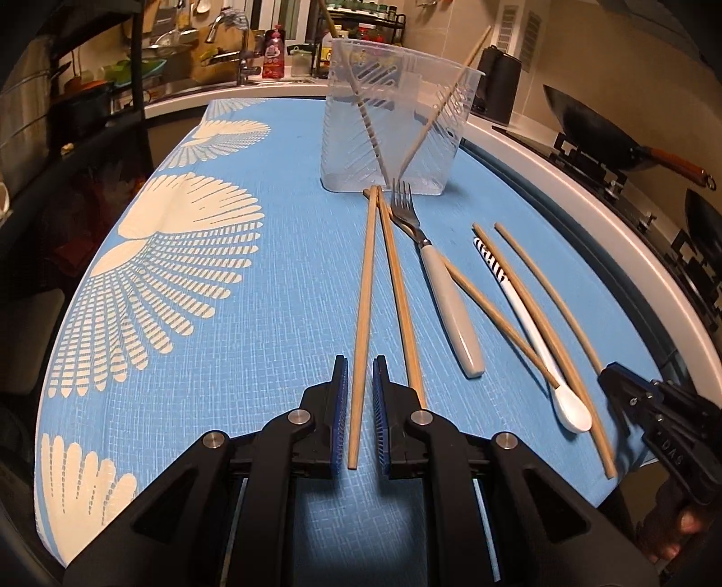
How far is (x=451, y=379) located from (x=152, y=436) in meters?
0.15

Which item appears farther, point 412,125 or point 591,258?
point 591,258

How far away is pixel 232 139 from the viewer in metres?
0.35

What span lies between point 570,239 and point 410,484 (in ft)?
1.36

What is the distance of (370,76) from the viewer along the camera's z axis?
186 millimetres

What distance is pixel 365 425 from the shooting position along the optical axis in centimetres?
11.5

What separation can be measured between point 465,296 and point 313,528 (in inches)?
6.37

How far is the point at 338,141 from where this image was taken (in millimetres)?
233

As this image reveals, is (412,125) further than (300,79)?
No

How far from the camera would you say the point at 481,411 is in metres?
0.13

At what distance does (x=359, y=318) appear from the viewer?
0.508 ft

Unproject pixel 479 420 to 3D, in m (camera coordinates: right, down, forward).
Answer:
(0.060, 0.064, 0.122)

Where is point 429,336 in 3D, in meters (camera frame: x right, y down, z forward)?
(0.039, 0.024, 0.155)

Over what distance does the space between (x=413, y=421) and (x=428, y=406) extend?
54 mm

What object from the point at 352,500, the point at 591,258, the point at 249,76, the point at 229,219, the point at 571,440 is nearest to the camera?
the point at 352,500

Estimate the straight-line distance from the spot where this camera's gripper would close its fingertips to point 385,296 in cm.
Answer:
5.7

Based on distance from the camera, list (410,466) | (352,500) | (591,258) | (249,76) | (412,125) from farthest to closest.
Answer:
(249,76) → (591,258) → (412,125) → (352,500) → (410,466)

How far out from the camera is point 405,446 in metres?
0.07

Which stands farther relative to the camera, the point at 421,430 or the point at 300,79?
the point at 300,79

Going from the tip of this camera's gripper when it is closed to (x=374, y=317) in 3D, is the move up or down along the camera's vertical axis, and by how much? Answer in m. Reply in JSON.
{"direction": "up", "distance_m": 0.022}

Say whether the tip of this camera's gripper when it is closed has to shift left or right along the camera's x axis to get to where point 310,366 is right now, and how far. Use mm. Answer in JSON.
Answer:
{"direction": "left", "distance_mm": 25}

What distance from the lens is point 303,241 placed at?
0.664 ft

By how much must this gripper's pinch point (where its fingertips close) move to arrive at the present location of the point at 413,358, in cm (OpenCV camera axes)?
(2.7, -0.2, 0.9)

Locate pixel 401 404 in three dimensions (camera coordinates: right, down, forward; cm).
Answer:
(1.3, 3.7, 8.7)

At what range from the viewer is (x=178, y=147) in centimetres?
32.6

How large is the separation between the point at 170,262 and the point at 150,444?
12.9 centimetres

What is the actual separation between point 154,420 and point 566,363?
24.8cm
